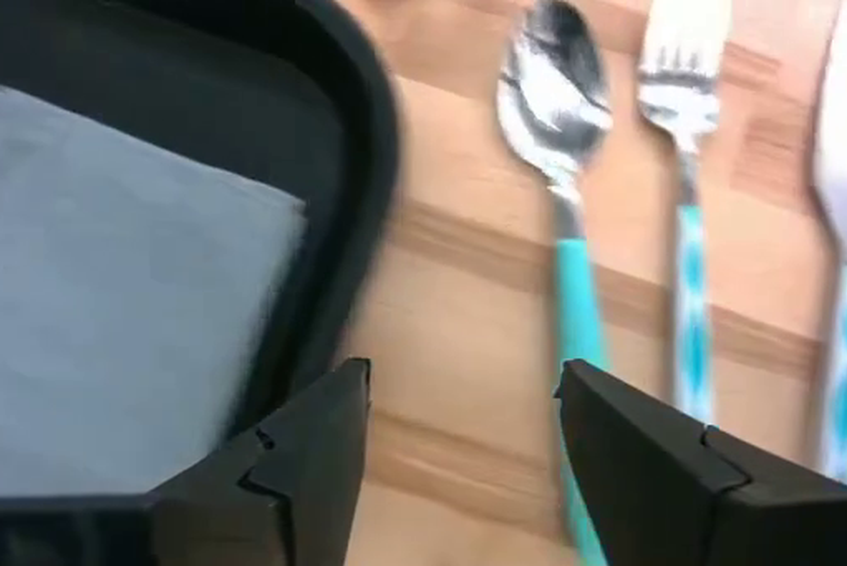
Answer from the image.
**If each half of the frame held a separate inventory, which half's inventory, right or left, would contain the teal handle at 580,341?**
right

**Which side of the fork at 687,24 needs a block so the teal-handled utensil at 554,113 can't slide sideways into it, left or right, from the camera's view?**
left

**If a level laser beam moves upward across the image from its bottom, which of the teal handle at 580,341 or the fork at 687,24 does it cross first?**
the teal handle

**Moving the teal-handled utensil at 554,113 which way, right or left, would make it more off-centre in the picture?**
right

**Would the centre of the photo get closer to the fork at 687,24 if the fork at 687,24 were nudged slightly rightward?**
no

